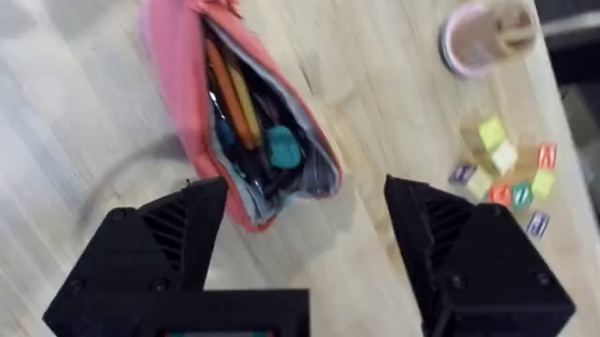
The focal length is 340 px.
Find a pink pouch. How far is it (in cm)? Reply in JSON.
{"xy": [175, 19], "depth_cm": 24.1}
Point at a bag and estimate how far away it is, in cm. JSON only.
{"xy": [253, 137], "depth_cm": 30.5}
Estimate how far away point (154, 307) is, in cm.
9.6
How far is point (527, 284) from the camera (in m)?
0.106
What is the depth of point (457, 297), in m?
0.103
